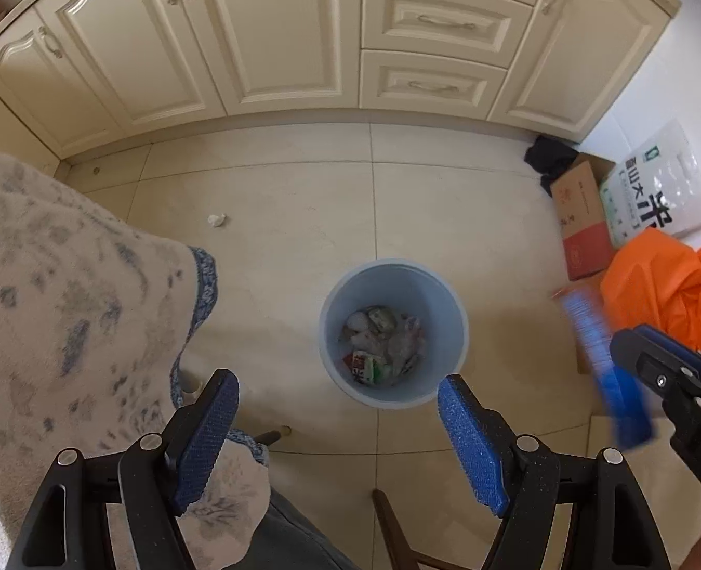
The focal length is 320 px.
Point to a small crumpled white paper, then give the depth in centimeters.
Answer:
(217,219), 81.1 centimeters

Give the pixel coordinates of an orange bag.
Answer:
(658, 288)

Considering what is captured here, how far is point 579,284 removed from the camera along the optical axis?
75.6 centimetres

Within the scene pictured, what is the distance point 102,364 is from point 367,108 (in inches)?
36.59

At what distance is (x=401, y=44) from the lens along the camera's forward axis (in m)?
0.624

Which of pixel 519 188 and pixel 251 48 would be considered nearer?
pixel 251 48

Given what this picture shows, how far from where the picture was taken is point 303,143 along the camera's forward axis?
0.906 m

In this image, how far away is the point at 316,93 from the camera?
0.791m

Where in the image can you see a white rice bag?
(658,189)

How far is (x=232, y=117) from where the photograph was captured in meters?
0.868

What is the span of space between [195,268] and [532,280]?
2.771 ft

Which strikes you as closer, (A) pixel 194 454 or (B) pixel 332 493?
(A) pixel 194 454

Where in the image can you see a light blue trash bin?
(394,283)

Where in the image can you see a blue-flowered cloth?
[24, 303]

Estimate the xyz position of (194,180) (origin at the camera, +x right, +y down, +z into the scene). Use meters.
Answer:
(-0.471, -0.323, 0.867)

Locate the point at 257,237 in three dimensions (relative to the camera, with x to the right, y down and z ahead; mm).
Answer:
(-243, -125, 816)

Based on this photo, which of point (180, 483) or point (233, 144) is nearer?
point (180, 483)

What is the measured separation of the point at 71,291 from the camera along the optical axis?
0.127 meters

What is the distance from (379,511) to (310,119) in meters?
1.062

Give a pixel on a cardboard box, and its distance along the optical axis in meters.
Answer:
(580, 220), 0.736 meters

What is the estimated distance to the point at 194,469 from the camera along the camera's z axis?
0.220 ft

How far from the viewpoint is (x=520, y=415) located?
702 millimetres

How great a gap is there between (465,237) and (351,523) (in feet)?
2.597
